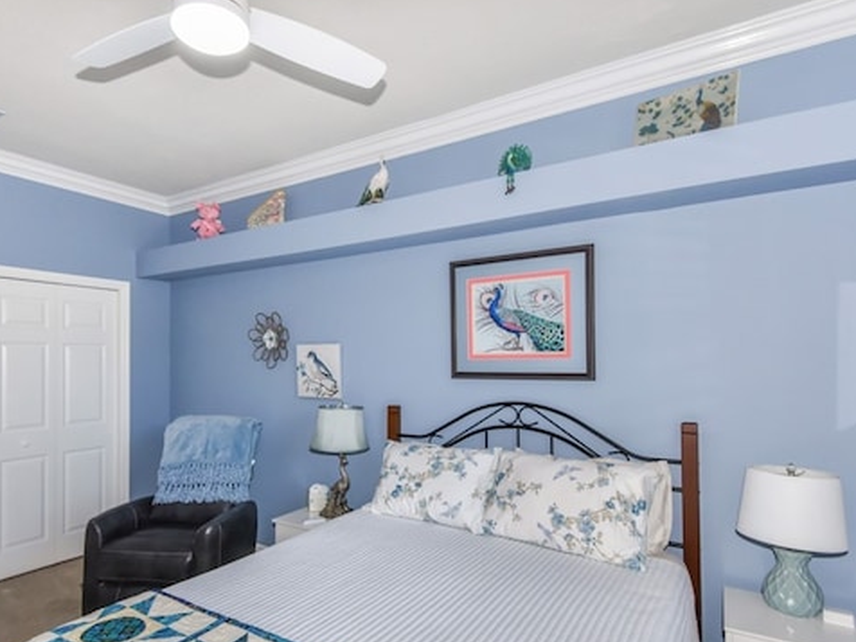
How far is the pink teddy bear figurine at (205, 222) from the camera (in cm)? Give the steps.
Edge pixels: (207, 202), (207, 238)
Physical size: about 25.5 cm
Apparent size = 238 - 202 = 36 px
Focal length: about 540 px
Depth = focal length * physical size / apparent size = 540 * 25.5 / 36 = 382.5 cm
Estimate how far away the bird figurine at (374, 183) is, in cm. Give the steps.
Edge pixels: (382, 160), (359, 206)
Physical size: about 27.8 cm
Apparent size = sqrt((382 - 359)^2 + (206 - 160)^2) = 51 px
Depth = focal length * physical size / apparent size = 540 * 27.8 / 51 = 294.4 cm
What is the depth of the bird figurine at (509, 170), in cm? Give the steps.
Edge pixels: (532, 155), (504, 192)
Physical size: about 21.4 cm
Apparent size = sqrt((532 - 504)^2 + (192 - 155)^2) = 46 px
Depth = focal length * physical size / apparent size = 540 * 21.4 / 46 = 251.2 cm
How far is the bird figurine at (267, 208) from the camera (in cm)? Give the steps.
Edge pixels: (246, 220), (285, 220)
Physical size: about 25.8 cm
Apparent size = 285 - 246 = 39 px
Depth = focal length * physical size / apparent size = 540 * 25.8 / 39 = 357.2 cm
